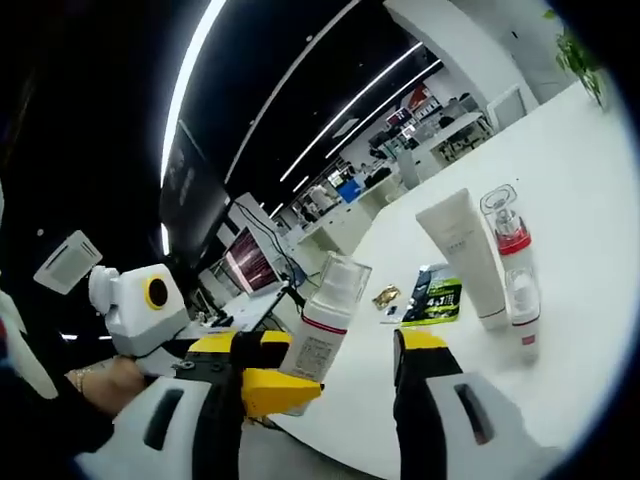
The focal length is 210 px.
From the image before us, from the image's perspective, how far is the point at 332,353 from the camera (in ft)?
0.342

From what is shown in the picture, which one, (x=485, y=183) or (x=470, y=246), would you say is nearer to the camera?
(x=470, y=246)

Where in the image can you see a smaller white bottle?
[525, 312]

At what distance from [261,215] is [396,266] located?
4.971 m

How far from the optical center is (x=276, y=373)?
10.8cm

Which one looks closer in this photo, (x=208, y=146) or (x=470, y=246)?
(x=470, y=246)

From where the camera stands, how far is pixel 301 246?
3.972 metres

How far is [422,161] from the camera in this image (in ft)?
6.577

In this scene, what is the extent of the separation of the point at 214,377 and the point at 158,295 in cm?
11.0

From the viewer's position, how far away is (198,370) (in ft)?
0.212

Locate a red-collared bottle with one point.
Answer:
(511, 235)

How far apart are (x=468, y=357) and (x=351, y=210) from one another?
276.5 centimetres

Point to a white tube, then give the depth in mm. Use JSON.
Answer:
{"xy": [465, 250], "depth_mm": 169}

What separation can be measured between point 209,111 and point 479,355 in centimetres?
308.4

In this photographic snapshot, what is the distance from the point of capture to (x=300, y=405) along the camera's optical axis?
0.097 m

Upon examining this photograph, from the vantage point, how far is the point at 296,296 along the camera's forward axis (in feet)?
2.908

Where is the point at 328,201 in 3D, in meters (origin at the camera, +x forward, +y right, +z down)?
(5.042, 0.276, -0.947)

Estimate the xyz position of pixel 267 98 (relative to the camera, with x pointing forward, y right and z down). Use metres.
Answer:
(2.574, -0.737, -2.119)

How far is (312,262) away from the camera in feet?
13.068

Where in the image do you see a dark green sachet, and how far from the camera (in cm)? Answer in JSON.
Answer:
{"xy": [436, 296], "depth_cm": 32.6}
